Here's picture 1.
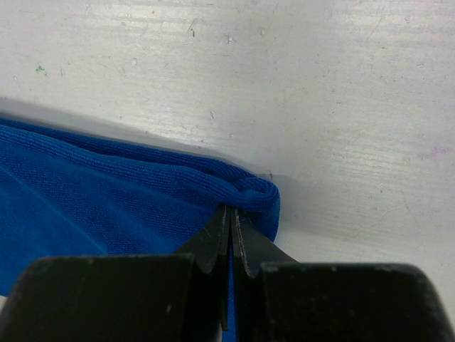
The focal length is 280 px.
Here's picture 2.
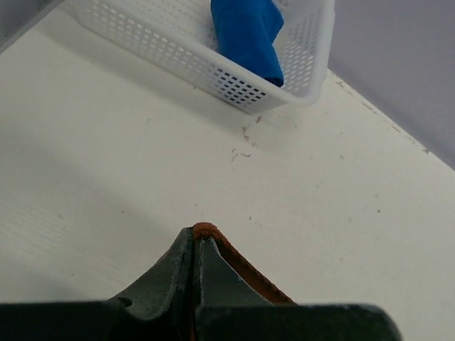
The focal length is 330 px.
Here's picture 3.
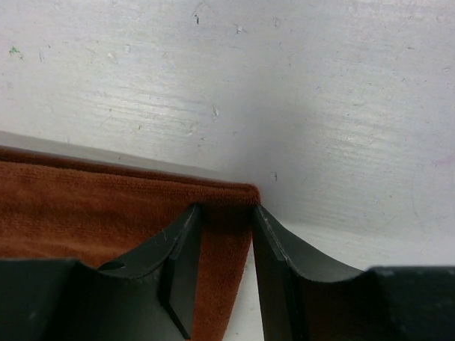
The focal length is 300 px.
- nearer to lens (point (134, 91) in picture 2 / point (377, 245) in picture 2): point (134, 91) in picture 2
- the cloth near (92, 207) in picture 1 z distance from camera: 6.4 inches
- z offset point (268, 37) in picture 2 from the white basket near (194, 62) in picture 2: 2.4 inches
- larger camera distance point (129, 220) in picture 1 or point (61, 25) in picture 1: point (129, 220) in picture 1
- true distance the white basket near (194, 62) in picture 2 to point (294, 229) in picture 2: 10.3 inches
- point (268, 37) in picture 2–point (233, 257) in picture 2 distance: 16.0 inches
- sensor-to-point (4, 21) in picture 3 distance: 5.0 inches
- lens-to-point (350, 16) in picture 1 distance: 4.3 inches
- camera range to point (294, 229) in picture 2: 18.3 inches
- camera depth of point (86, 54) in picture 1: 5.4 inches
